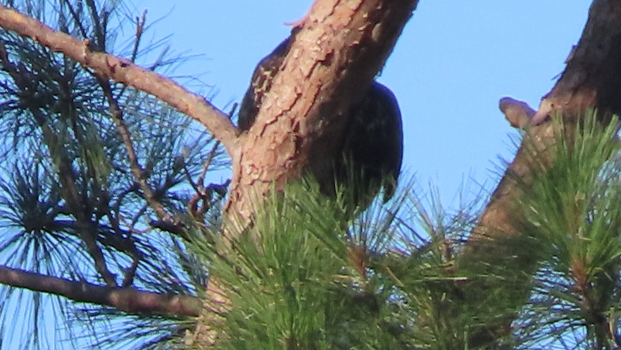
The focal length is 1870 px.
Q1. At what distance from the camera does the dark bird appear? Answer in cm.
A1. 335

